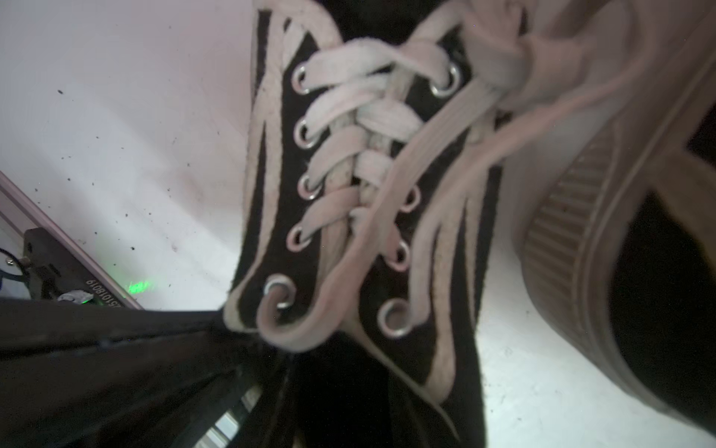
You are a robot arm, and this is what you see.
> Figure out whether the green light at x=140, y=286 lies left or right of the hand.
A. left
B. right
A.
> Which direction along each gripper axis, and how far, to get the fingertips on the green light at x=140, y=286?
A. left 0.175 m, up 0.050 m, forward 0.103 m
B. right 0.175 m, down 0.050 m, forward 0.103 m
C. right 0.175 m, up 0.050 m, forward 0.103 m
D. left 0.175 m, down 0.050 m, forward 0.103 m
D.
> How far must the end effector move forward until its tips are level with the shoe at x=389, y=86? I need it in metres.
0.015 m.
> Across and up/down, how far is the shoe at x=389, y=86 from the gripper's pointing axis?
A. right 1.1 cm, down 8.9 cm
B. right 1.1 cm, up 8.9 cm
B.
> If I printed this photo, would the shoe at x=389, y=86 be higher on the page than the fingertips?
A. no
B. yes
B.
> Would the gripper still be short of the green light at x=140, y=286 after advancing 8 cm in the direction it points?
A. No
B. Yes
B.
